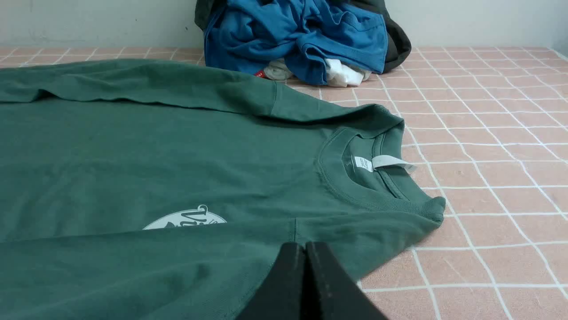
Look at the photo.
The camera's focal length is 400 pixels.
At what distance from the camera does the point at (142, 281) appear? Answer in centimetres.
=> 26.7
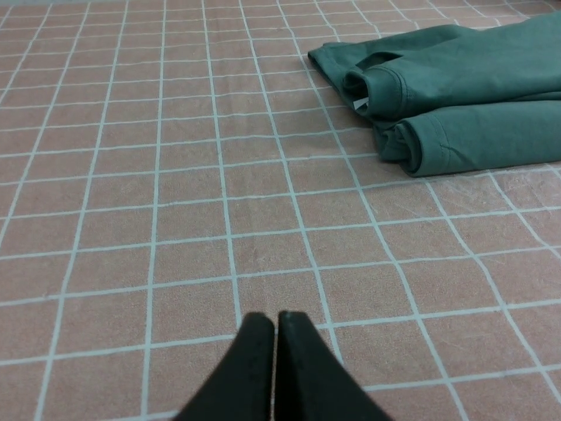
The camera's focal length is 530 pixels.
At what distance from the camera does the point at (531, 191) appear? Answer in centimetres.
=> 38.0
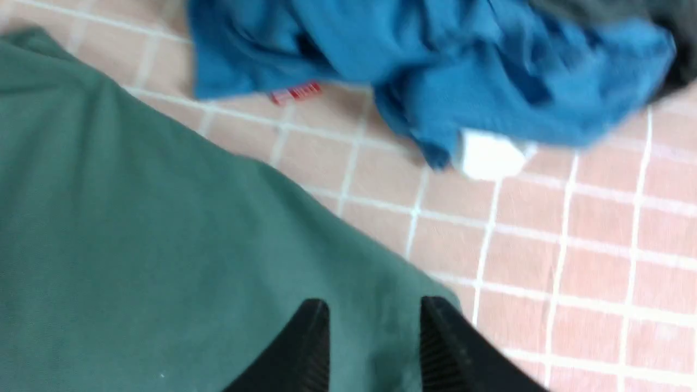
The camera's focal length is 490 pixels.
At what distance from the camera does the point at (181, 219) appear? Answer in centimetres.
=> 29.2
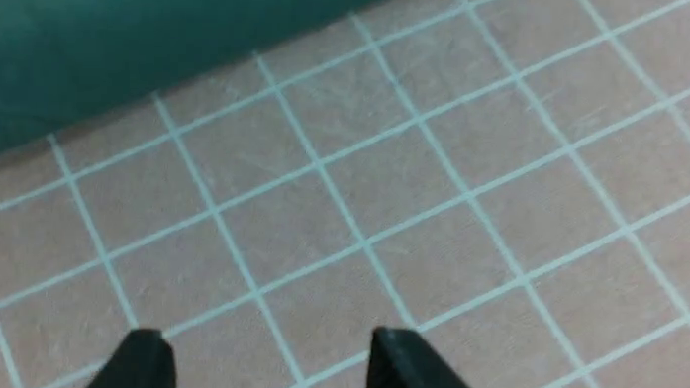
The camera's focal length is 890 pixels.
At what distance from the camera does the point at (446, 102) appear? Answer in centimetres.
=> 39.3
